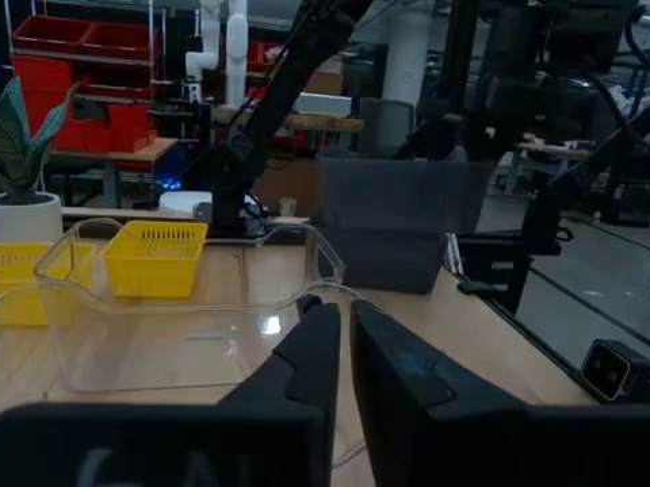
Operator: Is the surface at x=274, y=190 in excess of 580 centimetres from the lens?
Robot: no
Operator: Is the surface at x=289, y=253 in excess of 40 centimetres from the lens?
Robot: yes
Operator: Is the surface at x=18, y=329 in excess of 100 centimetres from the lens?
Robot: no
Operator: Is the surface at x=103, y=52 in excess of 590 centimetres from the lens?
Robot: no
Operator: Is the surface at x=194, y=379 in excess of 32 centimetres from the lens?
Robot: yes
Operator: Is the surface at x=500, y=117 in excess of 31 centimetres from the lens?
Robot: yes
